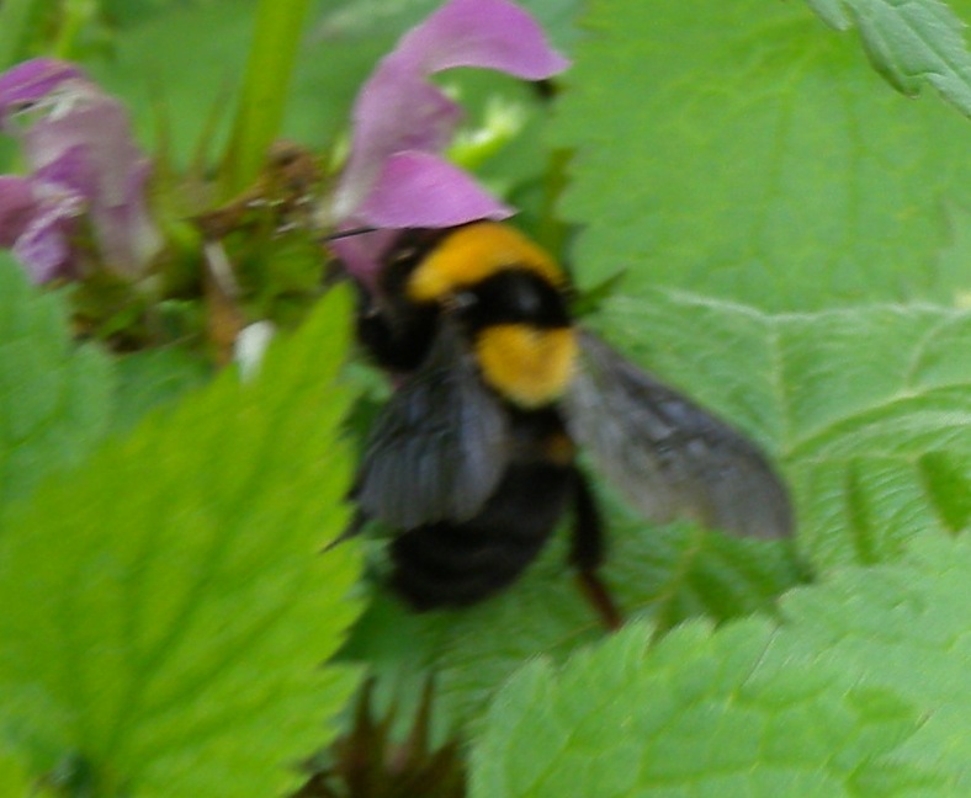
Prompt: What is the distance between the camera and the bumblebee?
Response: 13.5 cm

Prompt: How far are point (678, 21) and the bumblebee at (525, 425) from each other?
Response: 5.2 cm

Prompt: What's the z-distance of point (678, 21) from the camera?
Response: 17.2 cm

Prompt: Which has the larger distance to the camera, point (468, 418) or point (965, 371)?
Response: point (965, 371)

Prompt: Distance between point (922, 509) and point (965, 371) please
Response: 1.7 cm

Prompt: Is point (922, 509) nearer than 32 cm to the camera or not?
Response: yes

